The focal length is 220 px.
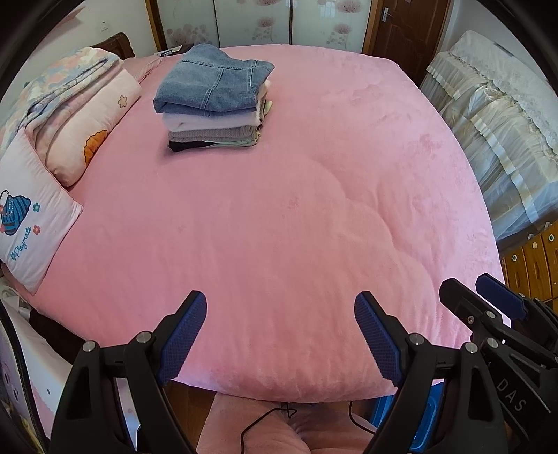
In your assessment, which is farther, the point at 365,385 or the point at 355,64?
the point at 355,64

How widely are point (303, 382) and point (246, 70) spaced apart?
2.374 ft

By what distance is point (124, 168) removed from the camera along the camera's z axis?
1.699ft

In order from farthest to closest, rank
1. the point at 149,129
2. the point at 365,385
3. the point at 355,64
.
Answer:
1. the point at 355,64
2. the point at 149,129
3. the point at 365,385

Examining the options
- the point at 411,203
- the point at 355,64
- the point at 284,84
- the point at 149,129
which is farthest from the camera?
the point at 355,64

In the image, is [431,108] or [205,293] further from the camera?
[431,108]

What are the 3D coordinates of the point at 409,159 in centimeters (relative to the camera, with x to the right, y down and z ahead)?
(38.7, -22.7, 51.1)

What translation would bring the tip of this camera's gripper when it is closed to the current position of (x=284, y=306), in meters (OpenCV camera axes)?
(0.012, 0.088, 0.236)

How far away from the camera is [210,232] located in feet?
1.402

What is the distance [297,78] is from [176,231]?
0.785 metres

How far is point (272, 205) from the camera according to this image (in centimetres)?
45.2

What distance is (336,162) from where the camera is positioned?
0.506 meters

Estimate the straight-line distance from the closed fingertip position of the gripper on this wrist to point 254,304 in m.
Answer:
0.256

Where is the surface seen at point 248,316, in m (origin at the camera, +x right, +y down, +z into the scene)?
(-0.051, 0.139, 0.359)

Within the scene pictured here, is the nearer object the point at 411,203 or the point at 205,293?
the point at 205,293

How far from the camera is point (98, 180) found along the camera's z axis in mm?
503

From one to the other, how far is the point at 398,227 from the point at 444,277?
166 millimetres

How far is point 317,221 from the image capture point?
436 millimetres

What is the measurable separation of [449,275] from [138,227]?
2.421ft

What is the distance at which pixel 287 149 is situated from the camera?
526 mm

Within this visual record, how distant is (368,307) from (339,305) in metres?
0.290

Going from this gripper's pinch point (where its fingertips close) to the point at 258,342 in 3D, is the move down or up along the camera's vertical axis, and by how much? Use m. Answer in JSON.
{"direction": "down", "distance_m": 0.147}

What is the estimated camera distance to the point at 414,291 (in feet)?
1.210

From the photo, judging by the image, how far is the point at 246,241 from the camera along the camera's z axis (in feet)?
1.373

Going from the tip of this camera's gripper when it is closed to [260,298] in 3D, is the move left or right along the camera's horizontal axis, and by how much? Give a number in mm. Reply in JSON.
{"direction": "left", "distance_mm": 31}

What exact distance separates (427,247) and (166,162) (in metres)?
0.703

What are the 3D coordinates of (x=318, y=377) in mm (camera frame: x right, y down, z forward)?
(72, 245, 313)
